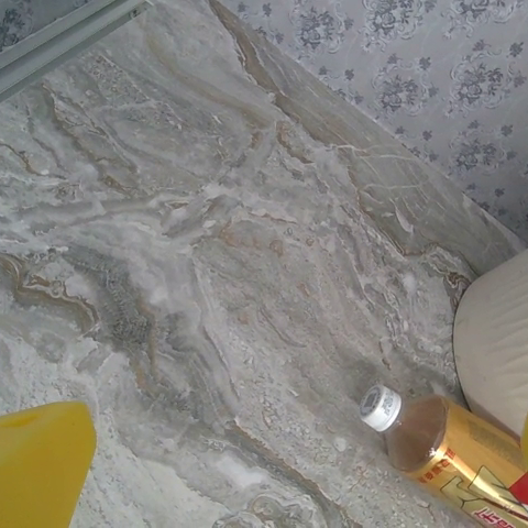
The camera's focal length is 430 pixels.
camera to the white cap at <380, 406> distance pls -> 0.305m.
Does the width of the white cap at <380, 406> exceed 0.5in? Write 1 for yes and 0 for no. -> 1
